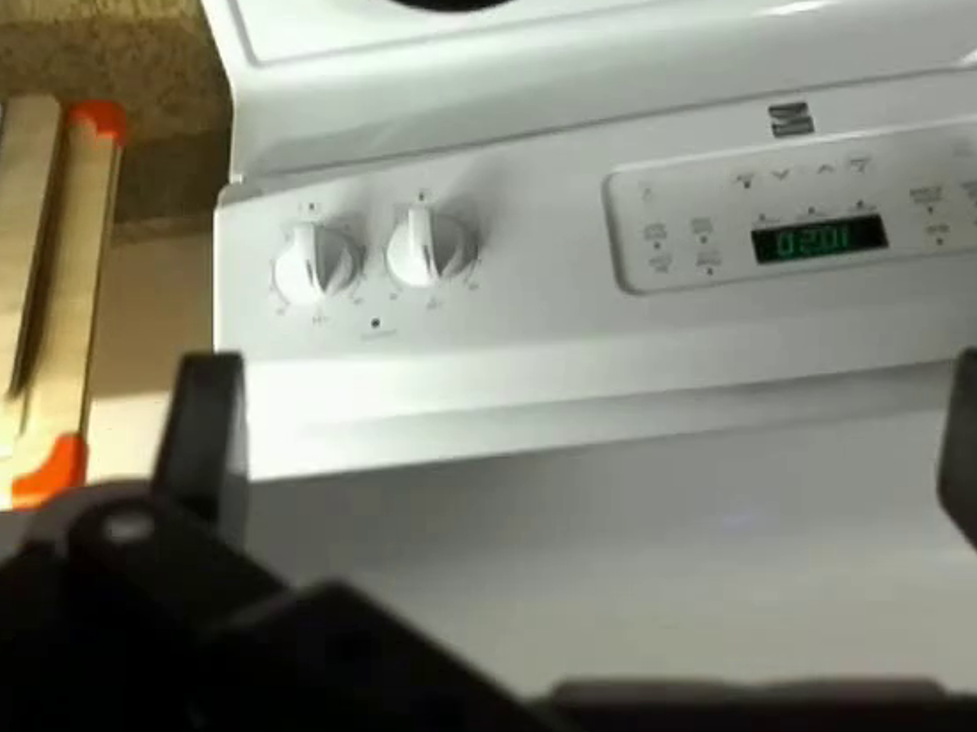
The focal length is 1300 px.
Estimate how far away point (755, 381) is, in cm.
83.5
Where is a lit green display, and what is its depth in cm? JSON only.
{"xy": [819, 237], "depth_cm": 83.7}
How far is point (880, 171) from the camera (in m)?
0.855
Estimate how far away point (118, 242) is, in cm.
108.4
